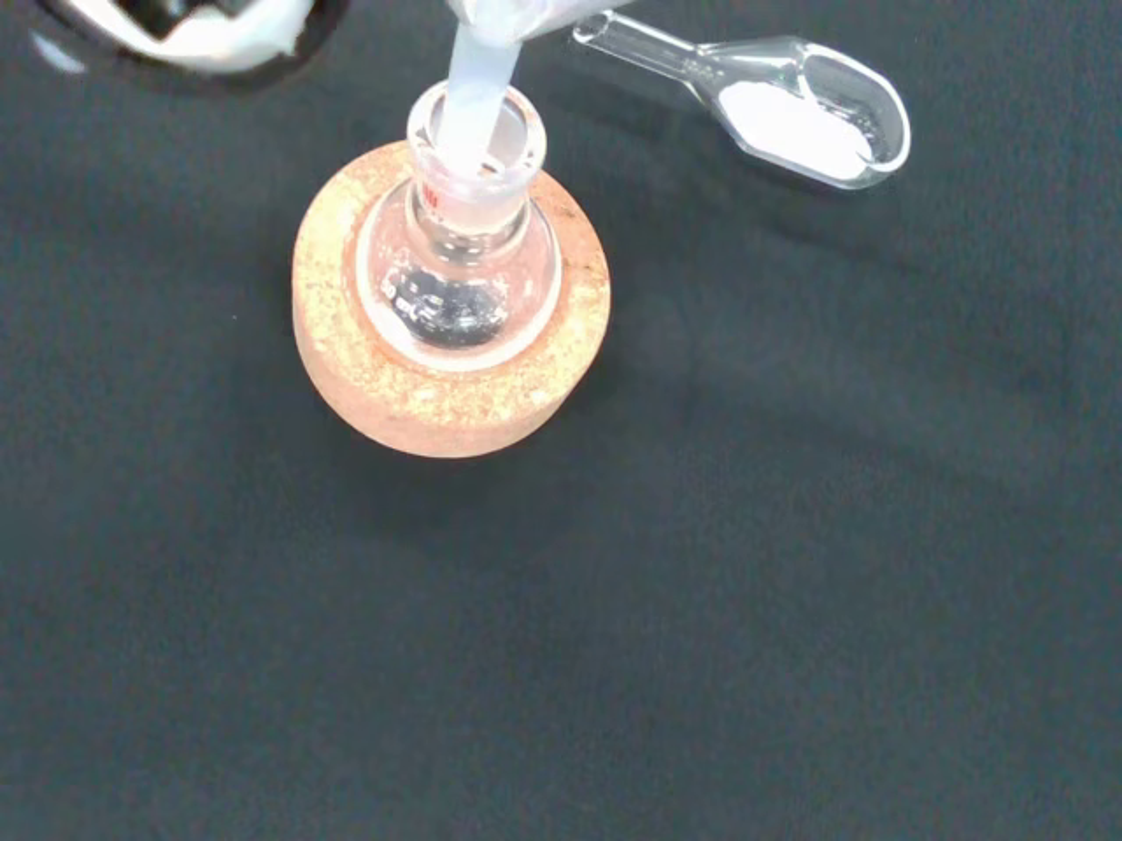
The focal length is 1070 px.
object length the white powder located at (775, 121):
51 millimetres.
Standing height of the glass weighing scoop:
21 millimetres.
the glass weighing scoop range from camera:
334 millimetres.
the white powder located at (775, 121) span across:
19 millimetres.
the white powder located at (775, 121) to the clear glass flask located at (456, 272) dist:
135 millimetres.
